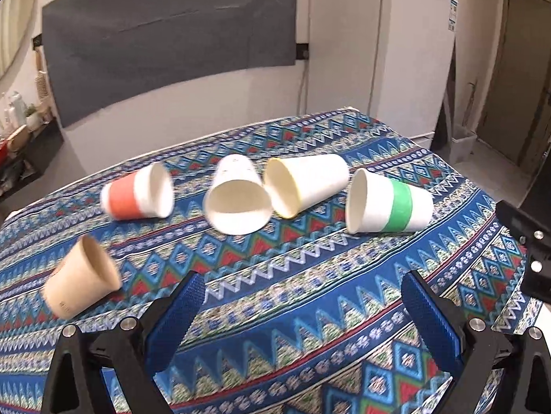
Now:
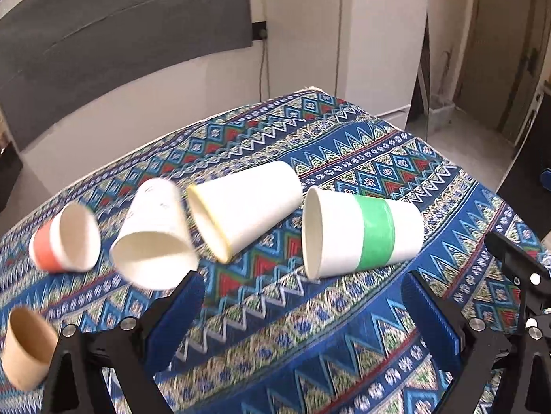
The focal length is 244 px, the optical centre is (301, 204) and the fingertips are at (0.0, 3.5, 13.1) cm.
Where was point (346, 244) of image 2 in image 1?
[381, 205]
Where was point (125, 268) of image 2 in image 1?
[209, 213]
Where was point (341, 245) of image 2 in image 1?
[378, 205]
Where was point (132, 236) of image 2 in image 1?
[226, 186]
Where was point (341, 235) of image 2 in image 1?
[378, 198]
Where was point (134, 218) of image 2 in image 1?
[228, 173]
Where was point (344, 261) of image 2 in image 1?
[379, 217]
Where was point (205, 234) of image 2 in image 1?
[273, 199]
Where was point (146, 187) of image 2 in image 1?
[231, 158]
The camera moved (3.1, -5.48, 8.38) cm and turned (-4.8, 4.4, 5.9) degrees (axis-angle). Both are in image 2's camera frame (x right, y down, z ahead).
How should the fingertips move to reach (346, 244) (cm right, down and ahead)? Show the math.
Match in image 1: (381, 205)
Lens distortion: small
With the camera's turn undone = (381, 205) rotated by (4.8, -4.4, -5.9) degrees = (360, 178)
Parallax in y = 178 - 244 = -66 px
Pixels from centre = 178 - 204 = -26 px
Depth = (focal length * move down - pixels from centre * move ahead) / parallax = (244 * (-5.48) - (-26) * 8.38) / (-66) = (-1337.12 - (-217.88)) / (-66) = -1119.24 / (-66) = 17.0 cm
Right of the camera = (x - centre x) * depth / focal length = (346 - 301) * 17.0 / 244 = 3.1 cm
Down from the camera = (y - centre y) * depth / focal length = (244 - 204) * 17.0 / 244 = 2.8 cm
From the fingertips = (right, down, depth) - fingertips = (3.1, 2.8, 17.0) - (0.0, 3.5, 13.1) = (3.1, -0.7, 3.9) cm
If I closed now, would that point be between the fingertips? no
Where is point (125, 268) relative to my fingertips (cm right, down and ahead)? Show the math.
Match in image 1: (209, 213)
Lens distortion: too large to triangulate
Depth ≈ 16.5 cm
Right of the camera ≈ -15.3 cm
Down from the camera ≈ 5.5 cm
From the fingertips = (right, down, depth) - fingertips = (-15.3, 5.5, 16.5) - (0.0, 3.5, 13.1) = (-15.3, 2.0, 3.4) cm
If I closed now, would that point be between the fingertips? no
